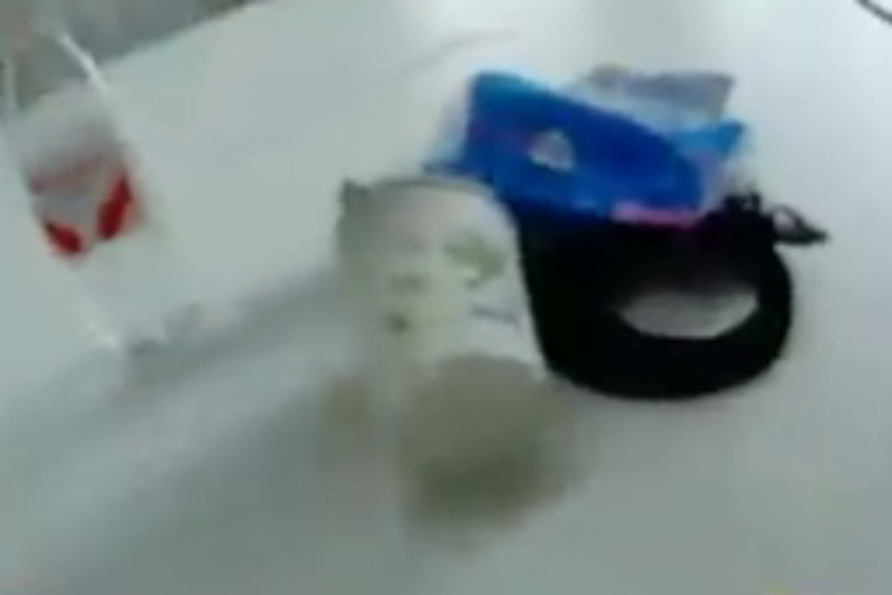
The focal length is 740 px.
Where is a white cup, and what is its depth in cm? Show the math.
Location: (425, 243)
Endpoints: (361, 340), (525, 304)
Apparent size = √((525 - 361)² + (340 - 304)²) = 168 px
Actual size ≈ 5.2 cm
Depth = focal length × actual size / apparent size = 740 × 5.2 / 168 = 22.9 cm
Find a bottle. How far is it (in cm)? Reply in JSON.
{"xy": [96, 218], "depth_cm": 28.1}
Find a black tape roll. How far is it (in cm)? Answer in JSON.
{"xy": [585, 271], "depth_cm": 29.5}
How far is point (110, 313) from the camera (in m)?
0.311
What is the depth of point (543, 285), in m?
0.295
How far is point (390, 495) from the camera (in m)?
0.242
